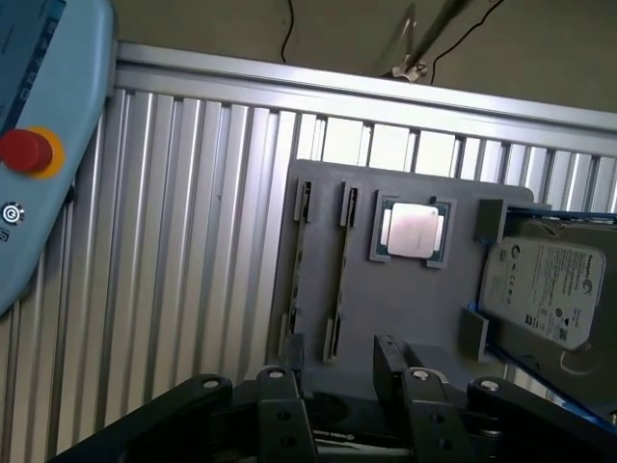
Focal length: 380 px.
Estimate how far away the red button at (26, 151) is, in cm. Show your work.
True span ≈ 2.8 cm
Endpoints: (26, 130), (26, 172)
Span in the image = 172 − 130 = 42 px
Distance = focal length × true span ÷ span in the image = 380 × 2.8 ÷ 42 = 25.3 cm
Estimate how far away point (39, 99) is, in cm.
26.6
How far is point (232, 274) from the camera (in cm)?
32.6
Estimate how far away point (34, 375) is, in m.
0.33
